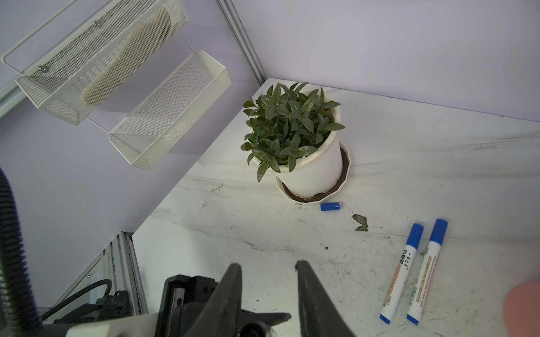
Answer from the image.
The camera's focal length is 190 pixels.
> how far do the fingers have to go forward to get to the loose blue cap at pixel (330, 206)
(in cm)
22.2 cm.
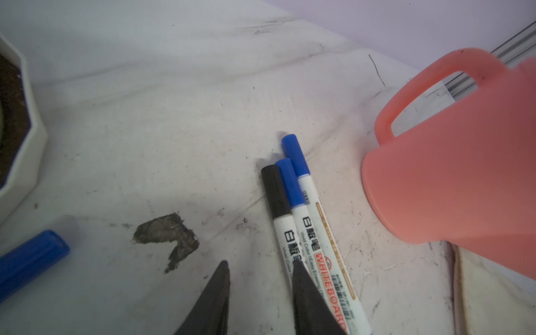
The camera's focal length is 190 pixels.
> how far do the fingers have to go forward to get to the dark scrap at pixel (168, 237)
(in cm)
1.5 cm.
